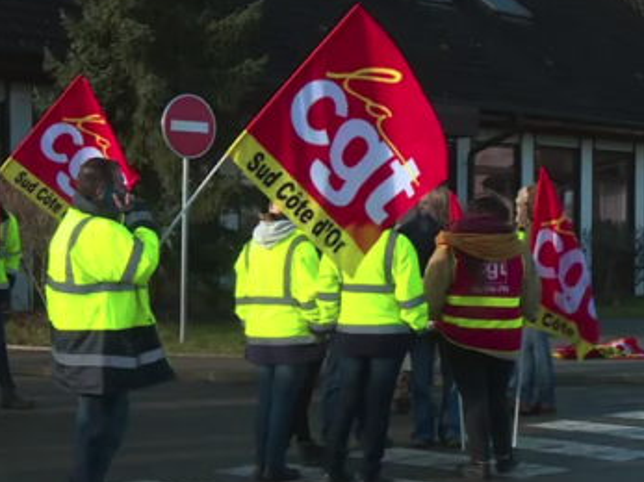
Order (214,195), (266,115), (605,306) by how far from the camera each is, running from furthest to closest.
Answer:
(605,306), (214,195), (266,115)

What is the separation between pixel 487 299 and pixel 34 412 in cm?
456

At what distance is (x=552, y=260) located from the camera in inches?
463

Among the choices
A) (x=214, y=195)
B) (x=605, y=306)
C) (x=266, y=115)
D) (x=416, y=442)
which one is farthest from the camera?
(x=605, y=306)

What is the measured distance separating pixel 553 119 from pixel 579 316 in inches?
650

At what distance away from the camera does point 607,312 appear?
25205 mm

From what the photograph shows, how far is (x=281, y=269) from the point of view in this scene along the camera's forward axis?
868 cm

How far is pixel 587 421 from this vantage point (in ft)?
38.9

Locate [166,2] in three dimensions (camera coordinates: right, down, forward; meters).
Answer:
(-1.93, -2.96, 19.03)

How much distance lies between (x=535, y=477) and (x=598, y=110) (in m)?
20.7

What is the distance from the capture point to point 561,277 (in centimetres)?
1177

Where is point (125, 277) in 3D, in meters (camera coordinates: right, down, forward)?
(-0.92, 0.17, 7.18)

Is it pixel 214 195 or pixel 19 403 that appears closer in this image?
pixel 19 403

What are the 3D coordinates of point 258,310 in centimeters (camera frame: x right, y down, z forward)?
(-36, 40, 874)

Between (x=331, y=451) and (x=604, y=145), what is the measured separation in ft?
73.9

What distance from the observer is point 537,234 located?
1183 cm

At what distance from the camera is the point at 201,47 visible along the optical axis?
1890cm

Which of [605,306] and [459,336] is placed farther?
[605,306]

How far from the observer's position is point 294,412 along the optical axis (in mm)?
8954

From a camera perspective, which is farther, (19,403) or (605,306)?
(605,306)

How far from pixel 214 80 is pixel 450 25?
1111 cm

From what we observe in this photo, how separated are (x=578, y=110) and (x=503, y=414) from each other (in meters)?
20.2

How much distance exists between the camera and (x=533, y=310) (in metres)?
9.31
